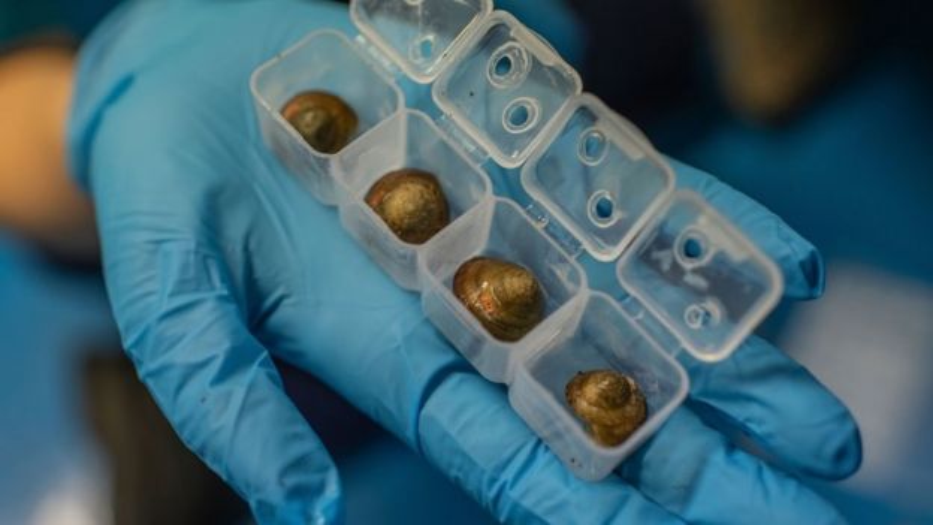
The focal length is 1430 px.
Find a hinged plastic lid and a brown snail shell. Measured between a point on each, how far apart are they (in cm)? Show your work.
Hinged plastic lid: at (700, 277), depth: about 23.8 cm
Brown snail shell: at (500, 296), depth: about 24.3 cm
Gap in the image plane: about 3.3 cm
Depth gap = 24.3 - 23.8 = 0.5 cm
Distance = sqrt(gap in the image plane^2 + depth gap^2) = sqrt(3.3^2 + 0.5^2) = 3.3 cm
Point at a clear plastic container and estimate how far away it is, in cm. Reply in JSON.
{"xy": [588, 355], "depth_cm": 25.5}
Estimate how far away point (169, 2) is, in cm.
29.1
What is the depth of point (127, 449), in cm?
29.9
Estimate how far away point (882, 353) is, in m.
0.32
